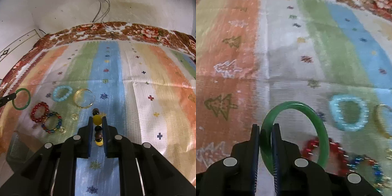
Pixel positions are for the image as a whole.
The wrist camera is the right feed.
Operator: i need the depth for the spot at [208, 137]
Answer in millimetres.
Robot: 171 mm
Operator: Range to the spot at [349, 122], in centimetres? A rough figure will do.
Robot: 25 cm
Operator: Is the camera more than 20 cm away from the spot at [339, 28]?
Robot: yep
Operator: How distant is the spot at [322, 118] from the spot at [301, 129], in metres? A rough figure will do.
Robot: 0.04 m
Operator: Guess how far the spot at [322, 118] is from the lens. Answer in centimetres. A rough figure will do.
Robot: 24 cm
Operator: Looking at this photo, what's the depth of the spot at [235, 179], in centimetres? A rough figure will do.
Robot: 7 cm
